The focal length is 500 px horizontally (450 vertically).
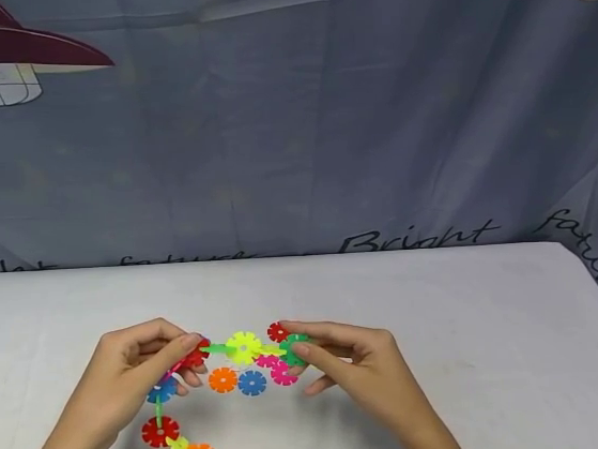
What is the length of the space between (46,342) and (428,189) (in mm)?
519

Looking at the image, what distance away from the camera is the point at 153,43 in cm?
40.9

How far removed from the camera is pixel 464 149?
0.618m

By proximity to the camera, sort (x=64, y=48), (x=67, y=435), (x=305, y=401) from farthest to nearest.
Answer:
(x=305, y=401)
(x=64, y=48)
(x=67, y=435)

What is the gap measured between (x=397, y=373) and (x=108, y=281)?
421 millimetres

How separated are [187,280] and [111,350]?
282mm

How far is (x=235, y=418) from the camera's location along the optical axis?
0.537 metres

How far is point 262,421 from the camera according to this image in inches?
21.13

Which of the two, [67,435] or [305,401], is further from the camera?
[305,401]

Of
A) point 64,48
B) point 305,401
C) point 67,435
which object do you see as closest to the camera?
point 67,435

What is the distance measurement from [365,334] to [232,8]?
315mm

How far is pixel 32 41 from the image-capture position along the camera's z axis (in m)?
0.387

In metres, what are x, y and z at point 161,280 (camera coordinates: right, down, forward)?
(-0.187, 0.085, 0.666)

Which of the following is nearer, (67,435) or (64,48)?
(67,435)

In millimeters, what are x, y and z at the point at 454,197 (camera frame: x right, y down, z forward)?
(201, -38, 676)

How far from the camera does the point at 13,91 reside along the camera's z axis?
42.0cm

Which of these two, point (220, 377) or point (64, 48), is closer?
point (64, 48)

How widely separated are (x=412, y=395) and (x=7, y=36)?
449 mm

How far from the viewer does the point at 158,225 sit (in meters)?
0.604

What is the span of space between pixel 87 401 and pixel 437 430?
27.9 cm

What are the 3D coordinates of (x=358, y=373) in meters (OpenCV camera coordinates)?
(0.049, 0.137, 0.415)

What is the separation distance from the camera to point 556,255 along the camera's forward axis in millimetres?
741

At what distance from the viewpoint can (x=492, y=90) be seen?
1.831 feet
